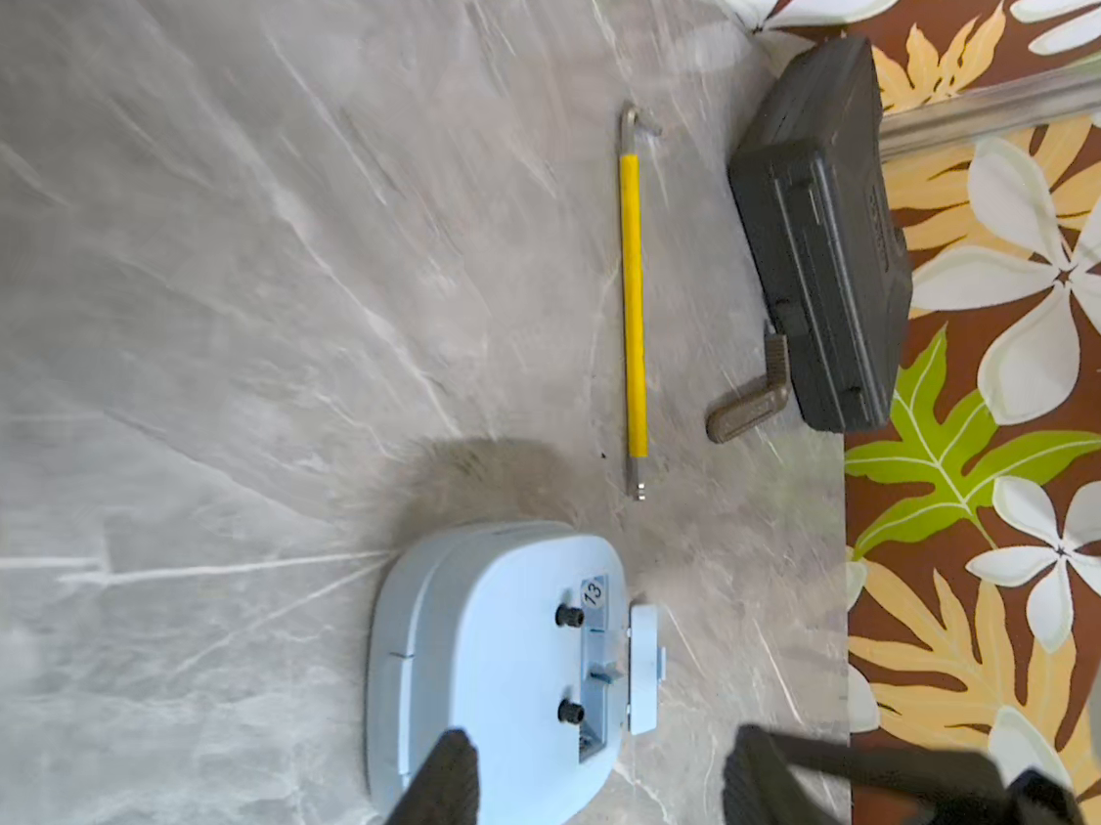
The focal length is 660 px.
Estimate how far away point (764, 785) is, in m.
0.08
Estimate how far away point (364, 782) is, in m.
0.20
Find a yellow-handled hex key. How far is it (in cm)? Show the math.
Location: (634, 123)
Opposite edges: (639, 115), (639, 499)
Size in the image = 499 - 115 = 384 px
Real size ≈ 18.5 cm
Depth = focal length · real size / size in the image = 660 · 18.5 / 384 = 31.8 cm
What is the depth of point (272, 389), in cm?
18.2
